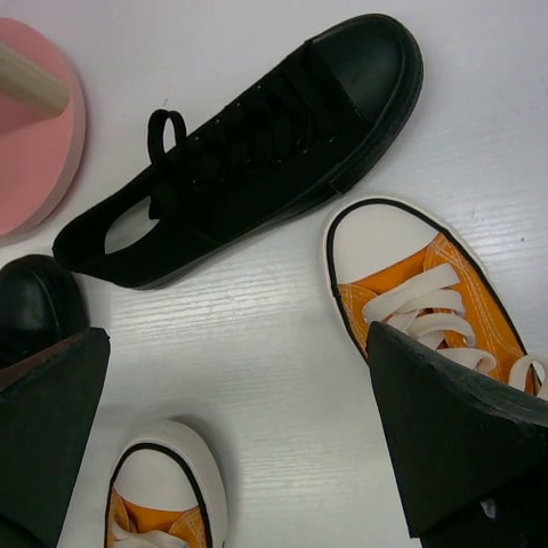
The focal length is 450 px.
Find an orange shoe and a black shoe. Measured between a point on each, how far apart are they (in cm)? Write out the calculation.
Orange shoe: at (167, 502), depth ≈ 27.8 cm
Black shoe: at (304, 134), depth ≈ 26.2 cm
Gap in the image plane ≈ 23.8 cm
Depth gap = 27.8 - 26.2 = 1.6 cm
Distance = sqrt(gap in the image plane^2 + depth gap^2) = sqrt(23.8^2 + 1.6^2) = 23.9 cm
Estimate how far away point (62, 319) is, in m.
0.325
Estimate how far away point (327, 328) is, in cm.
30.1
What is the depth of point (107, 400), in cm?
34.5
